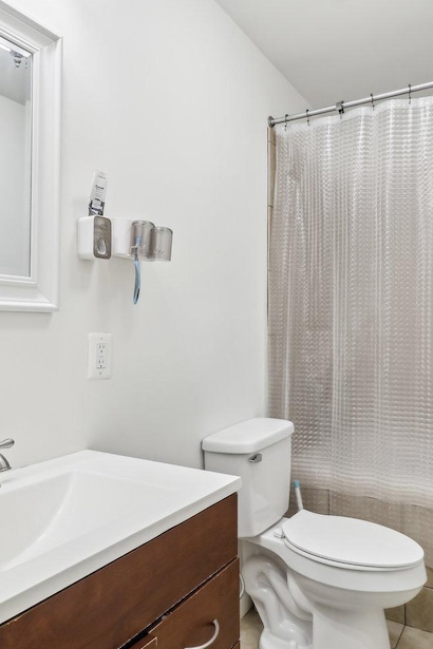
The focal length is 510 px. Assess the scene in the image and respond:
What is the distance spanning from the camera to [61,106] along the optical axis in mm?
1220

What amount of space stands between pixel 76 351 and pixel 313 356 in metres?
1.17

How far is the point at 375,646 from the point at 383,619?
0.26ft

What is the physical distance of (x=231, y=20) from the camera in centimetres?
195

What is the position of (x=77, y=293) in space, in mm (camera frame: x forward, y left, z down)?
(1290, 349, -82)

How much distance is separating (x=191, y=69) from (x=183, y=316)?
873 millimetres

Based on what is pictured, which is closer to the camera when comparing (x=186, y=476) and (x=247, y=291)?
(x=186, y=476)

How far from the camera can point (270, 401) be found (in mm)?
2288

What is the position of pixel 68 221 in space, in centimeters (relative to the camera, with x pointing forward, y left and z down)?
(125, 37, -26)

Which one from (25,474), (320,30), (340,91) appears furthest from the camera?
(340,91)

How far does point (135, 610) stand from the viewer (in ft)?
2.71

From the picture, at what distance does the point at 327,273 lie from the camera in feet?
6.97

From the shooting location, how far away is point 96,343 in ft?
4.40

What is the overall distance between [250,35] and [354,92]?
0.79 meters

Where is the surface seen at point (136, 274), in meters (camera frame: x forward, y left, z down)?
(1.41, 0.22, -0.14)

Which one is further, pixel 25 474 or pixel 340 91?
pixel 340 91

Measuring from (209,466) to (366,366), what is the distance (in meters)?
0.74

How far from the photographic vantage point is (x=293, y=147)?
2.23 m

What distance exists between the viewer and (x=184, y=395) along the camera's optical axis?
170 cm

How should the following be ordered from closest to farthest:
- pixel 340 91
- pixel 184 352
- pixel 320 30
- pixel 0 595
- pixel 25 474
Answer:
pixel 0 595
pixel 25 474
pixel 184 352
pixel 320 30
pixel 340 91

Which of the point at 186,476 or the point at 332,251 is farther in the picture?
the point at 332,251

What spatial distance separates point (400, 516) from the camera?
2.01 m

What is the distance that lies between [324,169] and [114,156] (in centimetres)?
107
